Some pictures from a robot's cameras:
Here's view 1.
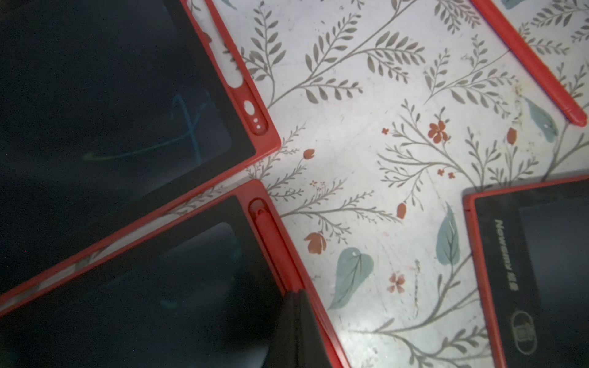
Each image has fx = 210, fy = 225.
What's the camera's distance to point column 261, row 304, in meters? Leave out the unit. 0.103
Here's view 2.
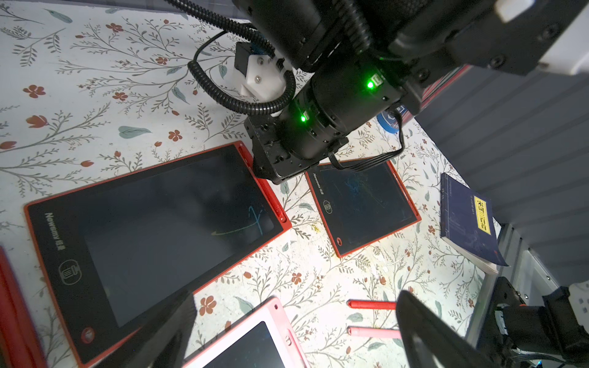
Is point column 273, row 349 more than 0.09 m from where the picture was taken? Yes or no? yes
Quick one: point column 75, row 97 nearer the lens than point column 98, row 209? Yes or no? no
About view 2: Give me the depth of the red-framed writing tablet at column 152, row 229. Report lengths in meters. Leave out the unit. 0.215
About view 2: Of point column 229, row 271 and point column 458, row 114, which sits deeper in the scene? point column 458, row 114
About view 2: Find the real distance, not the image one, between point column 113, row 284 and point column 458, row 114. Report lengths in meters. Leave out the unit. 0.773
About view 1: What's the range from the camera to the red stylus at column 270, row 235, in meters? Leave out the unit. 0.107
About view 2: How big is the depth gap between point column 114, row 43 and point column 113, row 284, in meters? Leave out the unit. 0.110
